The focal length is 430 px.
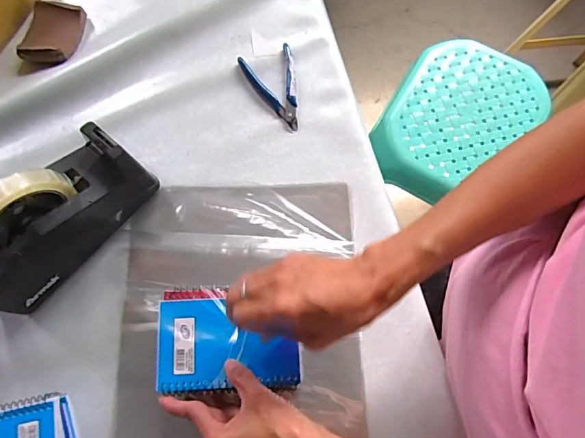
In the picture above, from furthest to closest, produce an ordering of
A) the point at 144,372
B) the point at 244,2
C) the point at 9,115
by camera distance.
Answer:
the point at 244,2 → the point at 9,115 → the point at 144,372

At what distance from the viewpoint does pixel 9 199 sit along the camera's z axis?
37.8cm

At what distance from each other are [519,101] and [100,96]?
74.8 cm

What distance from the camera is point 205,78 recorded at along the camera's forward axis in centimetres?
55.7

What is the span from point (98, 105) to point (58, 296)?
0.241 meters

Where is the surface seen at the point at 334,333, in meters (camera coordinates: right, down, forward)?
(0.031, 0.086, 0.320)

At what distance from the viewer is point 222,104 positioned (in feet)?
1.808

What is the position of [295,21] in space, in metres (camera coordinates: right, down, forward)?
(0.005, -0.273, 0.585)

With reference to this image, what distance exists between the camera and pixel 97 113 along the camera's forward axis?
0.542 metres

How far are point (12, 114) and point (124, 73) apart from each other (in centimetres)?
14.8

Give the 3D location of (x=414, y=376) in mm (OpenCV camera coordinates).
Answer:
(127, 164, 446)

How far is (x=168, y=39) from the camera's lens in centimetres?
55.8

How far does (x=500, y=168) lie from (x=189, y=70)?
405 mm

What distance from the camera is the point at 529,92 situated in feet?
2.734

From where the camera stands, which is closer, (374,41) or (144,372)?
(144,372)

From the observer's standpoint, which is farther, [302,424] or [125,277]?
[125,277]

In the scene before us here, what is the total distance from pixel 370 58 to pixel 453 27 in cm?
42.2

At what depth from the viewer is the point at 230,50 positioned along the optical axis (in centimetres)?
56.7

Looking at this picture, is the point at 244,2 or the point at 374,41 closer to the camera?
the point at 244,2

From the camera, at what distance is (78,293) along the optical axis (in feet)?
1.566

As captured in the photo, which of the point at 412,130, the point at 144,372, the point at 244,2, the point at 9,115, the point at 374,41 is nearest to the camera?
the point at 144,372

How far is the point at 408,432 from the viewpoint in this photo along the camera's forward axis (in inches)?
17.01

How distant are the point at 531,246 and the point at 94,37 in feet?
1.935
